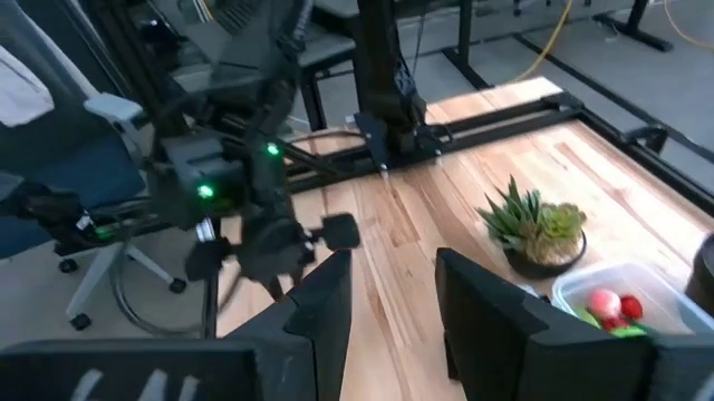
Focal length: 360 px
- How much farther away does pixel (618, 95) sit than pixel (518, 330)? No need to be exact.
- 225 centimeters
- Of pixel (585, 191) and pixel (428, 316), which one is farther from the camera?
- pixel (585, 191)
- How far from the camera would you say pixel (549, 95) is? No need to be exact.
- 77 centimeters
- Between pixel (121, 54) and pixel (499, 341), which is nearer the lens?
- pixel (499, 341)
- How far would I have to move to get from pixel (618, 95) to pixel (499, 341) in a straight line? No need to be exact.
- 286 centimeters
